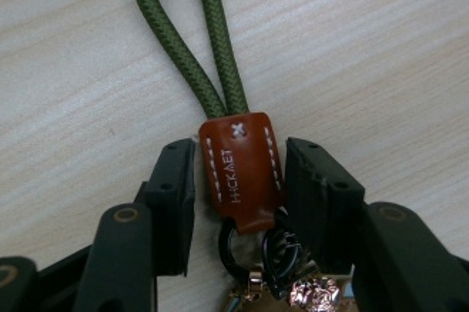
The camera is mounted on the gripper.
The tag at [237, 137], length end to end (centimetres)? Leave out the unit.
3.7
